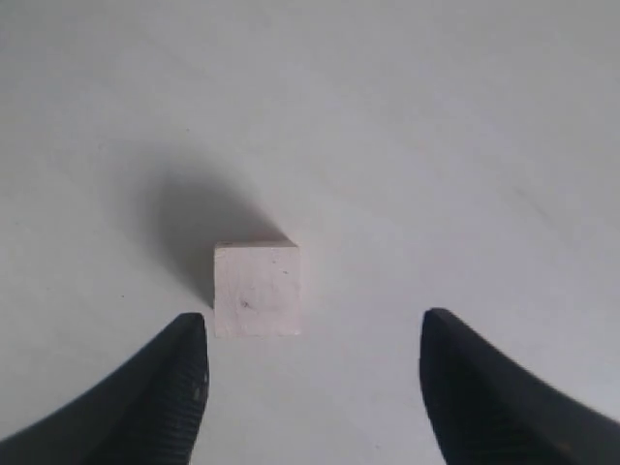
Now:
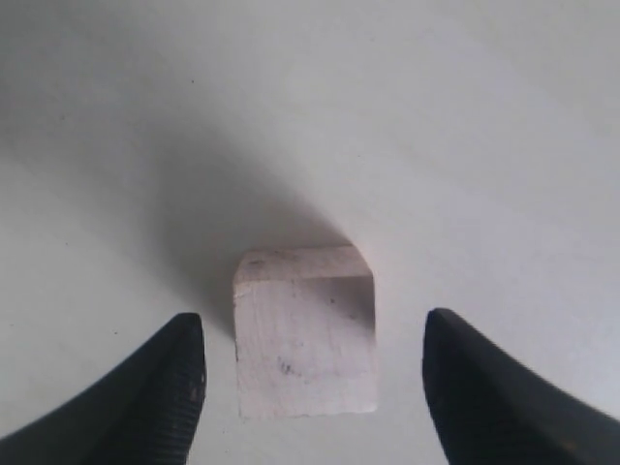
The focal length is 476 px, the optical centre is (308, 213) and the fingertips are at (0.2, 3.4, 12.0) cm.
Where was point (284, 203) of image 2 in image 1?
[243, 210]
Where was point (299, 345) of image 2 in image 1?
[253, 289]
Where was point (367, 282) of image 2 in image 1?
[295, 251]
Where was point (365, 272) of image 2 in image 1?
[294, 246]
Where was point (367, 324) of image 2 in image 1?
[295, 277]
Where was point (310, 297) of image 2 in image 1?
[260, 259]
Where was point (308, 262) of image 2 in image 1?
[259, 242]
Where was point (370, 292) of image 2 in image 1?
[297, 258]
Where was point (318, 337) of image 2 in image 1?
[264, 284]
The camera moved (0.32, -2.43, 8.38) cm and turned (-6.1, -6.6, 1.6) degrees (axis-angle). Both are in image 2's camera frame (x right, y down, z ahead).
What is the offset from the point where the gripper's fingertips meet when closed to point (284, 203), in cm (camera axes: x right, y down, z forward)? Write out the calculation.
Same point in image 1: (243, 210)
Lens distortion: small
With the camera's turn undone = (243, 210) rotated by (6.1, 6.6, -1.6) degrees = (297, 160)
Parallax in y = 160 − 203 = -43 px
Pixels from centre = 160 − 213 = -53 px
Depth = (focal length × move down − pixels from centre × move ahead) / parallax = (476 × (-2.43) − (-53) × 8.38) / (-43) = (-1156.68 − (-444.14)) / (-43) = -712.54 / (-43) = 16.6 cm
Right of the camera = (x − centre x) × depth / focal length = (284 − 308) × 16.6 / 476 = -0.8 cm
Down from the camera = (y − centre y) × depth / focal length = (203 − 213) × 16.6 / 476 = -0.3 cm
Offset = (right, down, depth) − fingertips = (-0.8, -0.3, 16.6) − (0.2, 3.4, 12.0) = (-1.0, -3.7, 4.6) cm
Is that point where the fingertips would close? no
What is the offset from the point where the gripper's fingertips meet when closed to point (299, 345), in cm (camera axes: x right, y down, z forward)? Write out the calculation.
Same point in image 1: (253, 289)
Lens distortion: small
With the camera's turn undone = (253, 289) rotated by (6.1, 6.6, -1.6) degrees = (310, 238)
Parallax in y = 238 − 345 = -107 px
Pixels from centre = 238 − 213 = 25 px
Depth = (focal length × move down − pixels from centre × move ahead) / parallax = (476 × (-2.43) − 25 × 8.38) / (-107) = (-1156.68 − 209.5) / (-107) = -1366.18 / (-107) = 12.8 cm
Right of the camera = (x − centre x) × depth / focal length = (299 − 308) × 12.8 / 476 = -0.2 cm
Down from the camera = (y − centre y) × depth / focal length = (345 − 213) × 12.8 / 476 = 3.5 cm
Offset = (right, down, depth) − fingertips = (-0.2, 3.5, 12.8) − (0.2, 3.4, 12.0) = (-0.4, 0.1, 0.8) cm
Is that point where the fingertips would close? maybe
